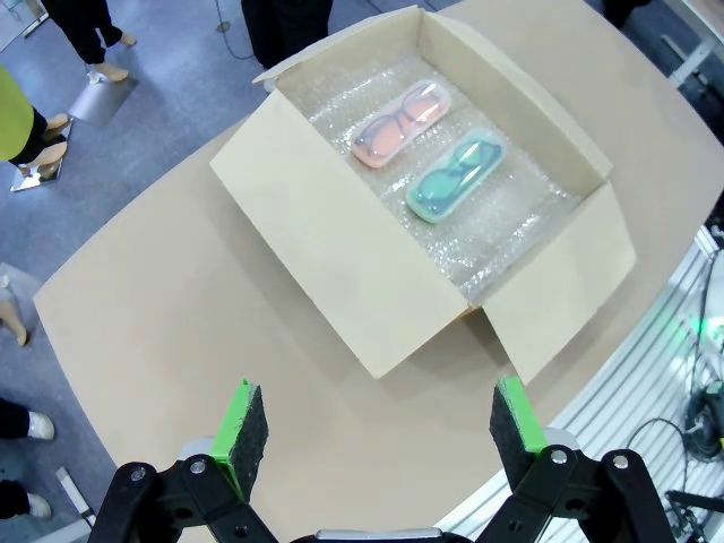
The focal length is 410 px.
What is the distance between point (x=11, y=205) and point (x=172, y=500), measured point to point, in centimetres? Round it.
approx 225 centimetres
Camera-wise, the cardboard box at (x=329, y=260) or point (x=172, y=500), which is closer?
Point (x=172, y=500) is the nearer one.
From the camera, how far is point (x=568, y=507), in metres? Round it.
Depth: 0.09 metres.
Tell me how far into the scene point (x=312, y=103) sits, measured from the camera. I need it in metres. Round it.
Point (x=312, y=103) sits about 0.53 metres away.
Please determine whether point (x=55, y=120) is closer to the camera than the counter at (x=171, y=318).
No
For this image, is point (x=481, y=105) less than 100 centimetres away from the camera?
Yes
